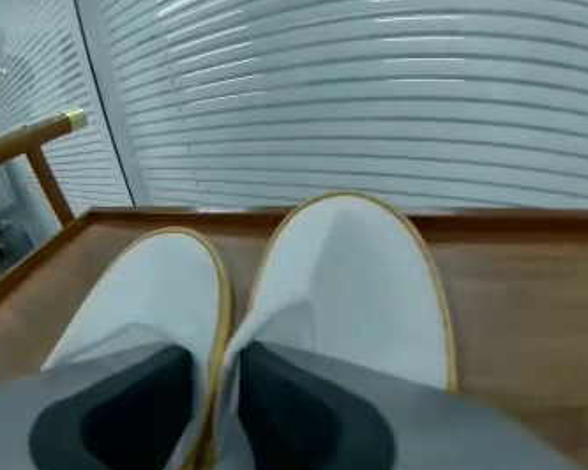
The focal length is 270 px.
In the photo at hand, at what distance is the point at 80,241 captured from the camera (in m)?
0.23

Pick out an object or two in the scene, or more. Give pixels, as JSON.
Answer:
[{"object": "wooden worktop", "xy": [564, 325]}, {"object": "white slippers", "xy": [352, 288]}]

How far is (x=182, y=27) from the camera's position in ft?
0.98

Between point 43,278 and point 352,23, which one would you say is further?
point 352,23

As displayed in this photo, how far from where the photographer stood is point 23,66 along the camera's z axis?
0.40 metres

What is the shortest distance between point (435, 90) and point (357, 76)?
0.298ft

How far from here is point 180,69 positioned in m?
0.34

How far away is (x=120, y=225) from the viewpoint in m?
0.25

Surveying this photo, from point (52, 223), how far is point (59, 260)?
2.982 feet

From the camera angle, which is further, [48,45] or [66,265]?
[48,45]

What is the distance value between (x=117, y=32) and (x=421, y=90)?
1.558ft

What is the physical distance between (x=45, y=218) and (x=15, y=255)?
3.667 ft

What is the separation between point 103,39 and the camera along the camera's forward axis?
0.32 metres

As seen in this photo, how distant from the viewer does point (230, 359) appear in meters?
0.08

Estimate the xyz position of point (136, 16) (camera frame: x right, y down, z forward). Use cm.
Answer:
(-22.9, -35.2, 29.5)

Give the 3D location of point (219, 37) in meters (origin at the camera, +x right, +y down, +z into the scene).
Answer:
(-0.088, -0.270, 0.301)

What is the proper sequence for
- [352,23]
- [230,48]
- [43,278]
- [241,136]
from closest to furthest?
1. [43,278]
2. [352,23]
3. [230,48]
4. [241,136]

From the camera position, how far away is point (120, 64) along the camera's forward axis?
34.7cm
